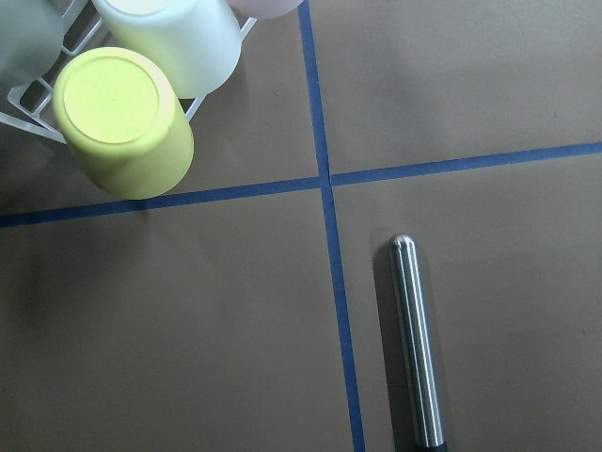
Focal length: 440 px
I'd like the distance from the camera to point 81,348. Somewhere near 0.368 metres.
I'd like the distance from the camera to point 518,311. Somewhere near 0.378 metres.
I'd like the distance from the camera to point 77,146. Somewhere near 0.213 metres.
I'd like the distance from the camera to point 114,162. Somewhere near 0.221 metres.
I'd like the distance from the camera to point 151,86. Somewhere near 0.216 metres.
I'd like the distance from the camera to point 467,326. Somewhere near 0.377 metres.
